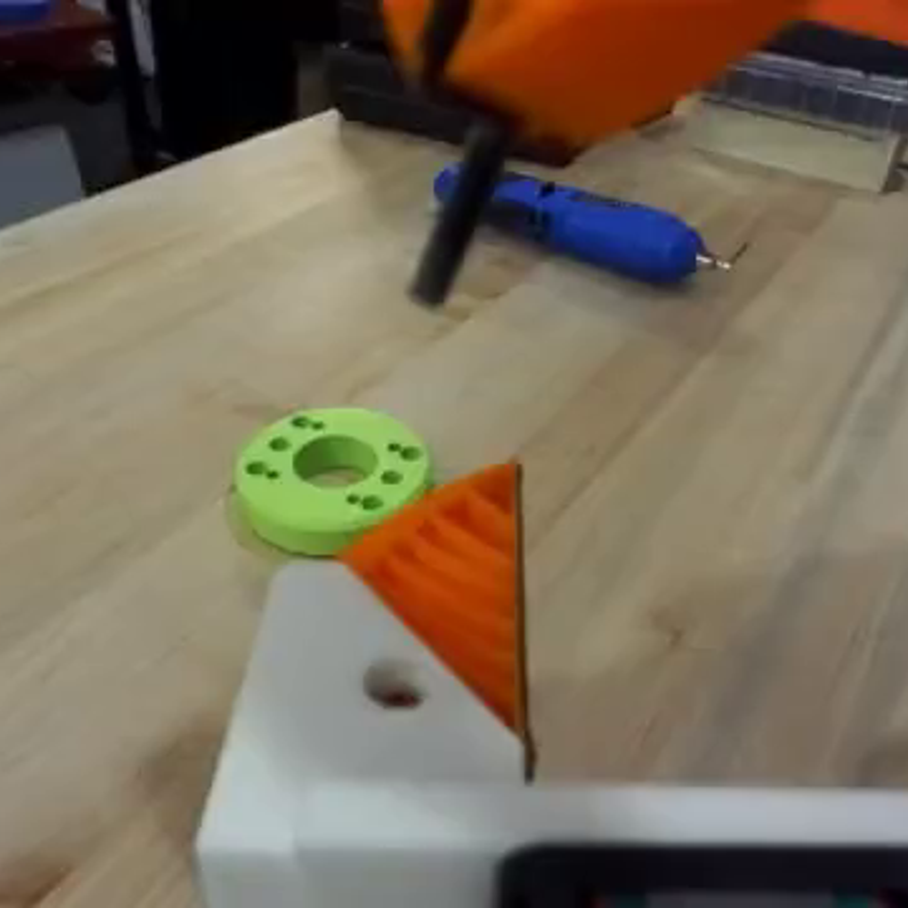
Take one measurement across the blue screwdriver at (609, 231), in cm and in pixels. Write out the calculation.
True span ≈ 4.7 cm
Endpoints: (598, 266), (620, 199)
Span in the image = √((620 − 598)² + (266 − 199)²) = 71 px
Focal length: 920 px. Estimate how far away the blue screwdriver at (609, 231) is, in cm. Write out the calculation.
Distance = focal length × true span / span in the image = 920 × 4.7 / 71 = 60.9 cm
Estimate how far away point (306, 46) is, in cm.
281.6
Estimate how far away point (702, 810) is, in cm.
12.3
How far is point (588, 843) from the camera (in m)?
0.119
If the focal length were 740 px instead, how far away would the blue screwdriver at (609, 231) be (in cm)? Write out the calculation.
Distance = focal length × true span / span in the image = 740 × 4.7 / 71 = 49.0 cm
